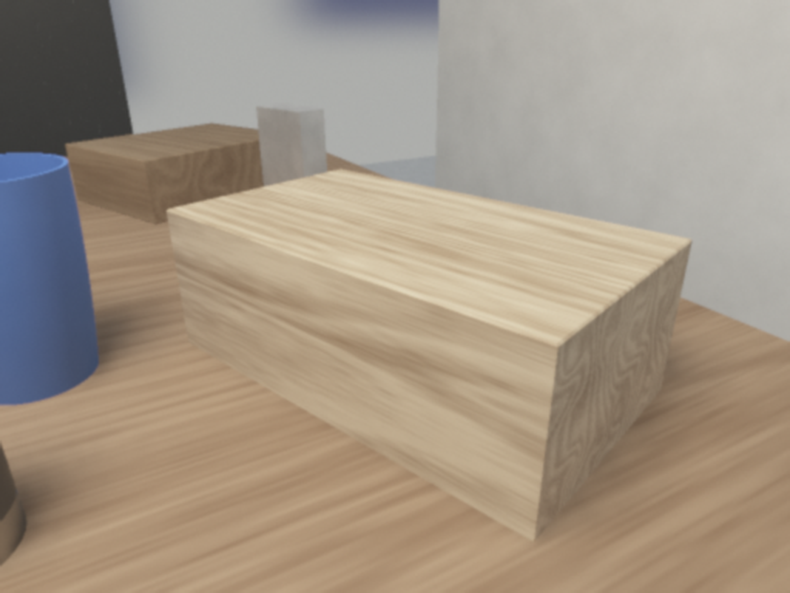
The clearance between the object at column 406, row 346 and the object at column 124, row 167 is 22.8 centimeters.
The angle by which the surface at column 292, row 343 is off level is 90 degrees.
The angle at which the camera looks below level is 24 degrees.
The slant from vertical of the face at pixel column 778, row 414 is 90 degrees.
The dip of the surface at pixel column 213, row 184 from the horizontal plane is 90 degrees.
